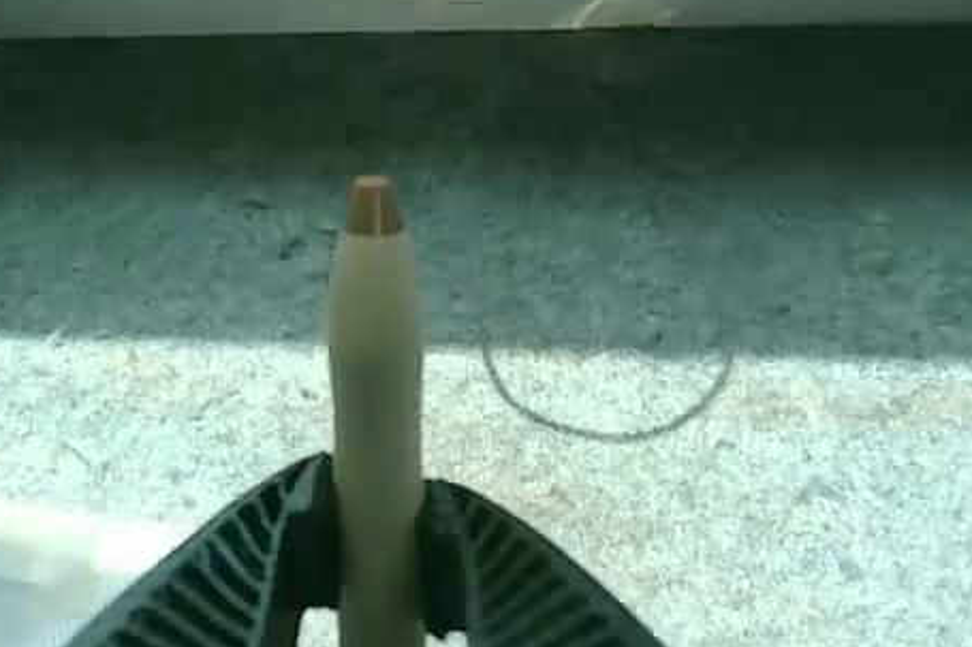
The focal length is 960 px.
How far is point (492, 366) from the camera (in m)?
0.342
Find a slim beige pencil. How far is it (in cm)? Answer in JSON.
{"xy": [374, 357], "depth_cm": 11.0}
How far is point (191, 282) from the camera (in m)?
0.382
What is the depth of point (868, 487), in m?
0.300
